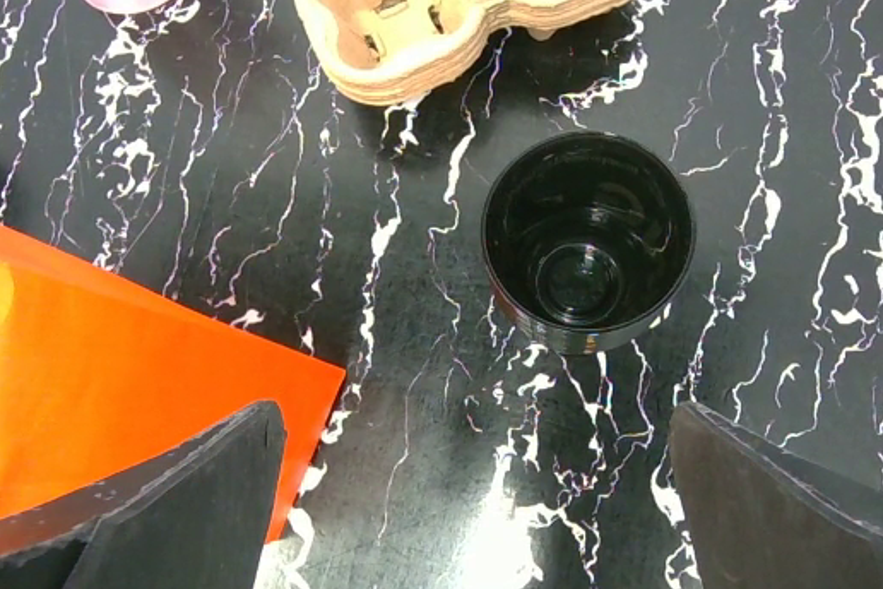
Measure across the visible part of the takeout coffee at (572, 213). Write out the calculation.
Physical size ≈ 9.0 cm
Edges: (531, 148), (645, 328)
Size in pixels = sqrt((645 - 531)^2 + (328 - 148)^2) = 213 px
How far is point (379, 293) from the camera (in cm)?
42.7
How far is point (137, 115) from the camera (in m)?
0.47
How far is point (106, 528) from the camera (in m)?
0.08
